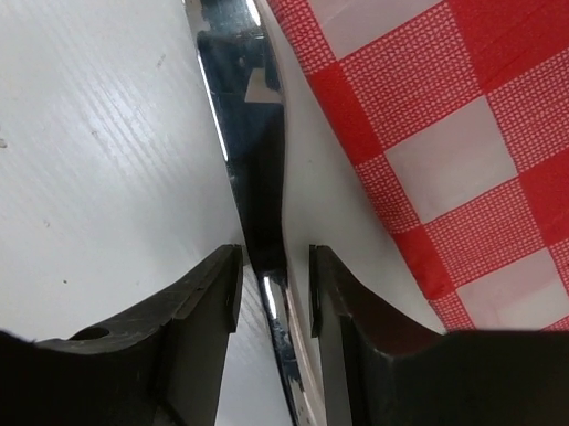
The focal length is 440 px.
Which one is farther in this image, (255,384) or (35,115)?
(255,384)

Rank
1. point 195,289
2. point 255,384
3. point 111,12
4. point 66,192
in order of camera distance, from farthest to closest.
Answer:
1. point 255,384
2. point 66,192
3. point 111,12
4. point 195,289

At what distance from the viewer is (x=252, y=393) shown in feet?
0.568

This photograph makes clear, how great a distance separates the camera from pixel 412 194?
129mm

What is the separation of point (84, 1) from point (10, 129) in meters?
0.048

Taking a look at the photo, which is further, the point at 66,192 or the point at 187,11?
the point at 66,192

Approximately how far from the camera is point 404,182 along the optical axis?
0.128m

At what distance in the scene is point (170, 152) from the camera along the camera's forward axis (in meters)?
0.138

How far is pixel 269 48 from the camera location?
12.2 cm

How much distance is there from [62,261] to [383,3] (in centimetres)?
13.4

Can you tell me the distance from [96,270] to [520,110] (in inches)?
5.79

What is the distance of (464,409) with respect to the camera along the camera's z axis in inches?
1.25

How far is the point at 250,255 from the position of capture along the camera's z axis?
5.79 inches

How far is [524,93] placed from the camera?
0.389ft

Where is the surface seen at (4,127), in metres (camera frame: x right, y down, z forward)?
(-0.089, -0.027, 0.137)

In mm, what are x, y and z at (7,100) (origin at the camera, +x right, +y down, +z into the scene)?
(-87, -35, 134)

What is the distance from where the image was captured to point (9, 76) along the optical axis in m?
0.131

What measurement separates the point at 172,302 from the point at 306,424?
10.9cm

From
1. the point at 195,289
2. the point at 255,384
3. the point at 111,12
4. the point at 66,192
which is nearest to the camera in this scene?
the point at 195,289

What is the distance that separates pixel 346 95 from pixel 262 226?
0.166 ft

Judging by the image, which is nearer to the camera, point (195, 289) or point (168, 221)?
point (195, 289)

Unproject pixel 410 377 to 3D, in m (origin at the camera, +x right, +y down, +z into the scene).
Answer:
(0.012, 0.016, 0.043)

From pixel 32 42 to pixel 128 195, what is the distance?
0.176 ft
